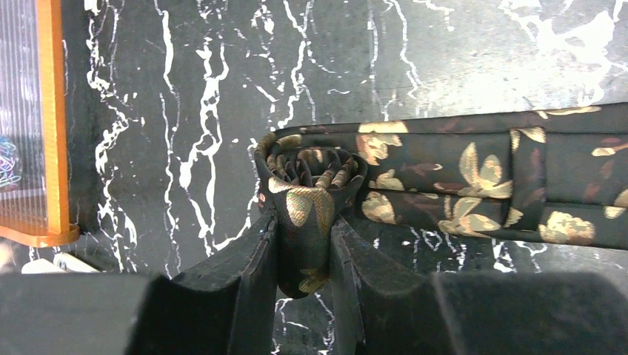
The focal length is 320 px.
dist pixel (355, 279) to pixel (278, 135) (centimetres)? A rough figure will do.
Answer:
12
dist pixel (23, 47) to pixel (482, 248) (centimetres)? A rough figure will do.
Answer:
45
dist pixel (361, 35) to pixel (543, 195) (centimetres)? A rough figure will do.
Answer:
13
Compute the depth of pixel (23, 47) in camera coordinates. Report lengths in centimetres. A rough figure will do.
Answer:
32
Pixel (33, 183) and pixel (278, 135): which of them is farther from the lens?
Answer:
pixel (33, 183)
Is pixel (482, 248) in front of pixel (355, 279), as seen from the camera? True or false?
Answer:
false
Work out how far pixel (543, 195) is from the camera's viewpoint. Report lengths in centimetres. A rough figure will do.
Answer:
15
